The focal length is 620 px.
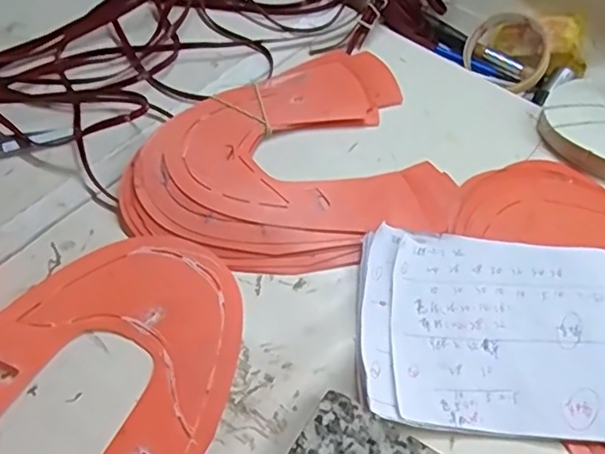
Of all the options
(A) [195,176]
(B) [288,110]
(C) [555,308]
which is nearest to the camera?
(C) [555,308]

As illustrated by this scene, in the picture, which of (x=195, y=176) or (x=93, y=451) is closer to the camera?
(x=93, y=451)

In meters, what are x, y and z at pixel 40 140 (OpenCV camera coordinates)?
(-0.224, -0.074, 0.533)

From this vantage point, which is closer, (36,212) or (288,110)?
(36,212)

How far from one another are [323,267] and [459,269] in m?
0.10

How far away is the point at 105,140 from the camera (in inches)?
20.58

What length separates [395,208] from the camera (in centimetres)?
50.4

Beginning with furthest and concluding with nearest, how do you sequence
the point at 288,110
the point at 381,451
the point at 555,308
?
the point at 288,110 > the point at 555,308 > the point at 381,451

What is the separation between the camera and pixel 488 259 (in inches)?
18.67

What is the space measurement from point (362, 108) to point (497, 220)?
162 millimetres

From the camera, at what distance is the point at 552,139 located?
0.55 meters

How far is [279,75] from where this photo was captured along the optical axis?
584 millimetres

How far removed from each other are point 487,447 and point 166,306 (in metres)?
0.24

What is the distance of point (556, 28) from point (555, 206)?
234 mm

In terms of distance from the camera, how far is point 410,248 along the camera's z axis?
476mm

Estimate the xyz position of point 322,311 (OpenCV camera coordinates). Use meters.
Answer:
(0.015, 0.062, 0.456)

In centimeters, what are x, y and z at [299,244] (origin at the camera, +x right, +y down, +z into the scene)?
(-0.3, 1.4, 48.2)

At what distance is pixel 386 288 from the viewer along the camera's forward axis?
17.99 inches

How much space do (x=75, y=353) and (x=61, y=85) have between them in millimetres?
265

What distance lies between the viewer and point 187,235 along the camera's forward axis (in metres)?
0.48

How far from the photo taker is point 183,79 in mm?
589

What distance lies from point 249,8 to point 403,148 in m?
0.23
